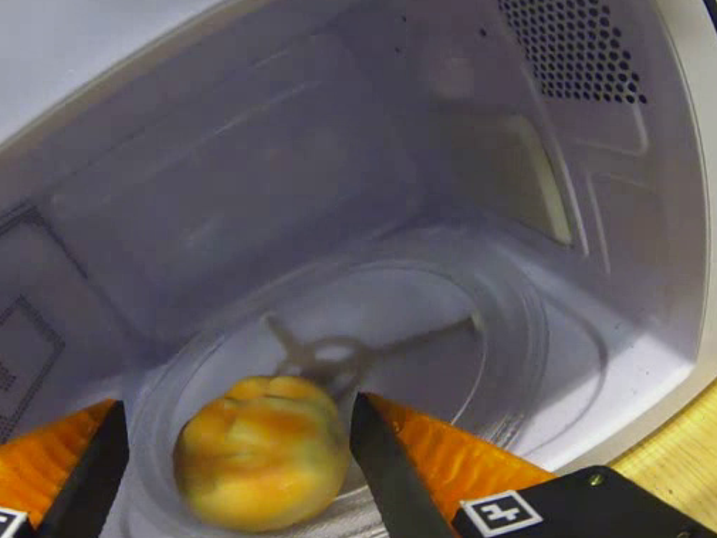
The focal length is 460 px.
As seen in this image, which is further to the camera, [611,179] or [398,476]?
[611,179]

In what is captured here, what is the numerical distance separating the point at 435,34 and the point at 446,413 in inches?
7.44

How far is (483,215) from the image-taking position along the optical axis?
27.1 centimetres

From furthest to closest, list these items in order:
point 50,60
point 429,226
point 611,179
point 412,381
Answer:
1. point 429,226
2. point 412,381
3. point 611,179
4. point 50,60

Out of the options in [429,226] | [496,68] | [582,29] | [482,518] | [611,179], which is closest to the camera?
[482,518]

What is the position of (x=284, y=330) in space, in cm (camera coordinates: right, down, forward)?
(-4.2, 4.2, 27.1)

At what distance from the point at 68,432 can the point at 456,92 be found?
0.226 m

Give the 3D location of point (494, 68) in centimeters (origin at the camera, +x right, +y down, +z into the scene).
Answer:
(6.0, -8.9, 16.8)

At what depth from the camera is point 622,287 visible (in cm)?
17.3

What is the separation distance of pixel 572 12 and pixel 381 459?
15.5 centimetres

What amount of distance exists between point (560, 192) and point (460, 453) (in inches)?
5.05

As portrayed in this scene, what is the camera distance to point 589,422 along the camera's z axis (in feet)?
0.495

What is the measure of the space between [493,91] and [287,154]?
15.9 centimetres

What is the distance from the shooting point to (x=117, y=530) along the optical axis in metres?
0.157

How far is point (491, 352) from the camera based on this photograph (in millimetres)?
205

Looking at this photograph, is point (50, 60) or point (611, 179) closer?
point (50, 60)

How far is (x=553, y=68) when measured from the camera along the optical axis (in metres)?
0.138

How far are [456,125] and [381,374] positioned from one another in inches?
5.84

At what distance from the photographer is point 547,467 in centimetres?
14.4

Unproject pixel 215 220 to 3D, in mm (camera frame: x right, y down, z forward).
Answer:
(-97, -37, 304)

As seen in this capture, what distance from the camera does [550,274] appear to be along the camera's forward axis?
224mm

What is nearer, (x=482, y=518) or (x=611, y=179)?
(x=482, y=518)

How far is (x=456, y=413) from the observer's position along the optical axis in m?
0.185
